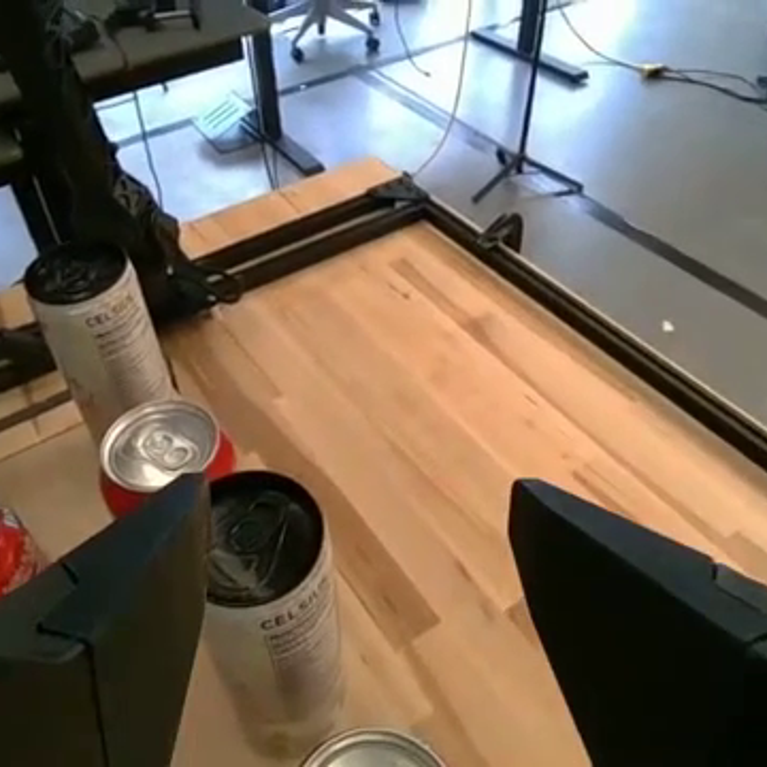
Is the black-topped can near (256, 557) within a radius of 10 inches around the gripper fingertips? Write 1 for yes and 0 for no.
1
